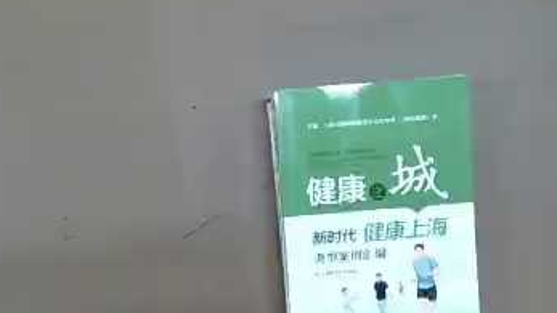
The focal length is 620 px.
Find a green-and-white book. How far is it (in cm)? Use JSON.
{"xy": [379, 215], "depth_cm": 55.8}
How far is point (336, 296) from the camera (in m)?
0.566
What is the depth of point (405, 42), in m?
0.586
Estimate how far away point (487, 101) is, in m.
0.591
